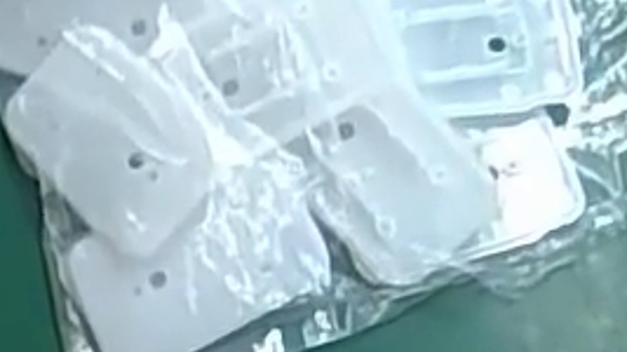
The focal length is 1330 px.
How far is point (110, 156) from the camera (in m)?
0.381
